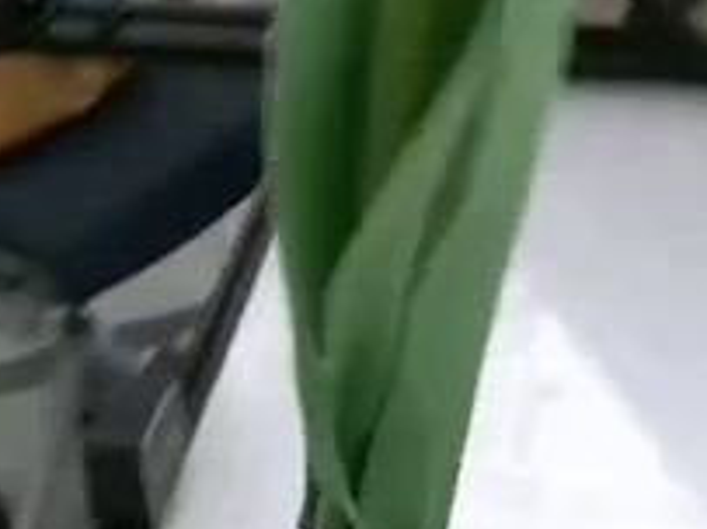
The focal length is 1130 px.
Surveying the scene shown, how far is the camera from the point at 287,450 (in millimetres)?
502

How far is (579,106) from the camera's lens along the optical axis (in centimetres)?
80.2

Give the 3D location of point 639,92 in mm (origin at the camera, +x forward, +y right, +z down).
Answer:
(822, 182, -111)

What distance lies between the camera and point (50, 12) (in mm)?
823

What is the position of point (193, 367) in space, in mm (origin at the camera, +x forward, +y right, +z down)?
(550, -79, 50)

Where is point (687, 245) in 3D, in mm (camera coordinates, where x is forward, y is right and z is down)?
(659, 174, -7)

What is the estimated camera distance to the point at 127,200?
3.832 ft

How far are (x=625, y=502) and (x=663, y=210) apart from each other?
9.72 inches

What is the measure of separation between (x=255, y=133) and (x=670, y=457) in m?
0.872

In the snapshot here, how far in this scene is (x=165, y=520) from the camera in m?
0.460

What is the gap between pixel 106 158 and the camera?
48.13 inches

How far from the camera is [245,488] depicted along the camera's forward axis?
0.480 meters

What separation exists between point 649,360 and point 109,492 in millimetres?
276

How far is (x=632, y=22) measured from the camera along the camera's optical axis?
0.772 metres

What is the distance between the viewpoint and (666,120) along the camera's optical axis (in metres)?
0.787
